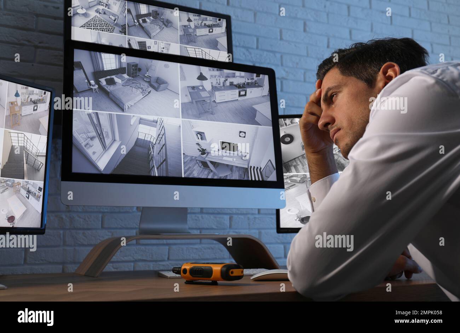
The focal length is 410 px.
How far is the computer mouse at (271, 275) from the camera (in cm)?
84.4
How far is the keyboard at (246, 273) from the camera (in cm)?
99.8
